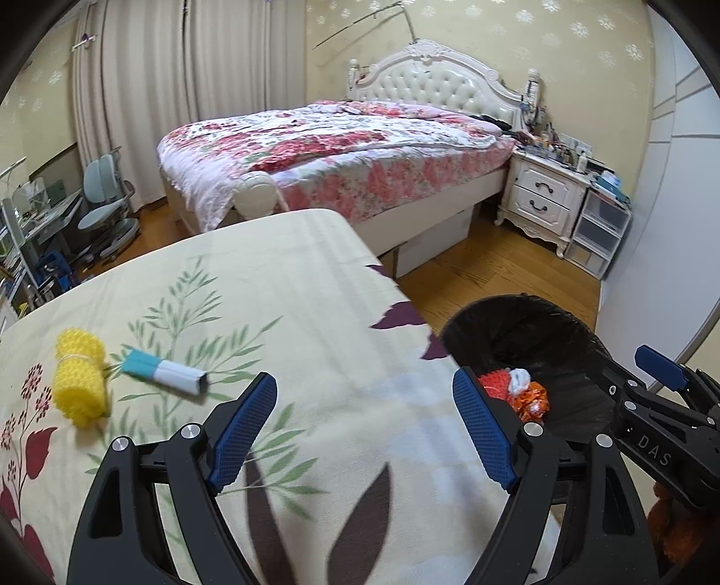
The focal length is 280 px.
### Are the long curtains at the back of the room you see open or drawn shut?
The long curtains are drawn shut.

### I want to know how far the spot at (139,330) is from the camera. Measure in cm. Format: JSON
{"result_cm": 19.1}

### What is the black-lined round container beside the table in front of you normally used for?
It is normally used for holding rubbish.

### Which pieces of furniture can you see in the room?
A bed, a table, a nightstand, a desk, a chair and a small drawer unit.

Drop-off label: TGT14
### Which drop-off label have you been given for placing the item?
TGT14

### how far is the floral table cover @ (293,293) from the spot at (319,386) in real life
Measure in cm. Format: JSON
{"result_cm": 9.3}

